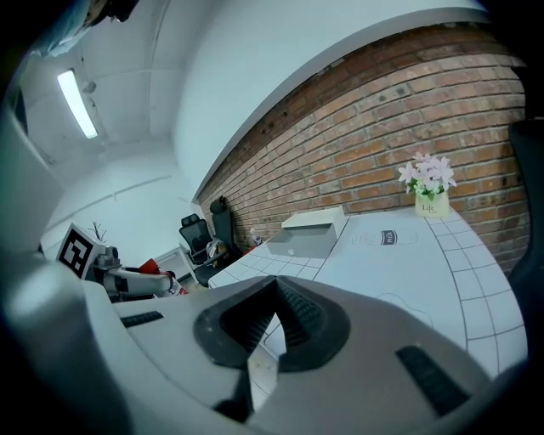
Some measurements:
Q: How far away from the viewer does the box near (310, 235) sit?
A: Roughly 51.7 cm.
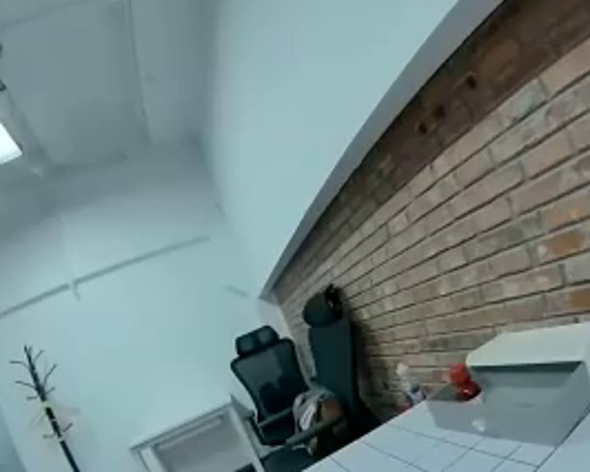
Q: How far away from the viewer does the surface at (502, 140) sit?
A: Roughly 64.2 cm.
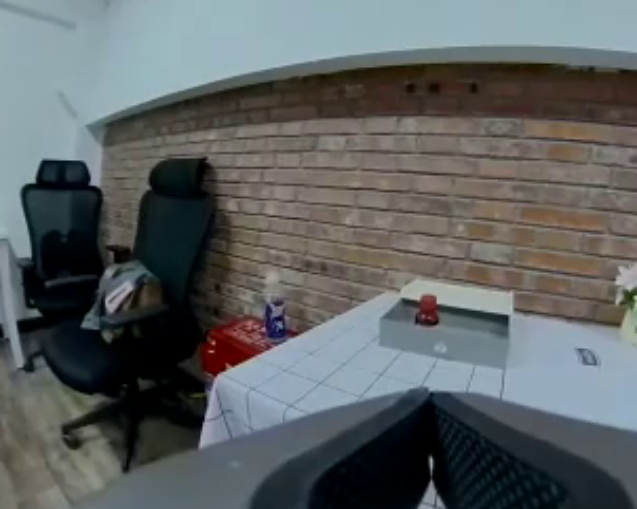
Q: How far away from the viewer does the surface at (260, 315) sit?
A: Roughly 130.6 cm.
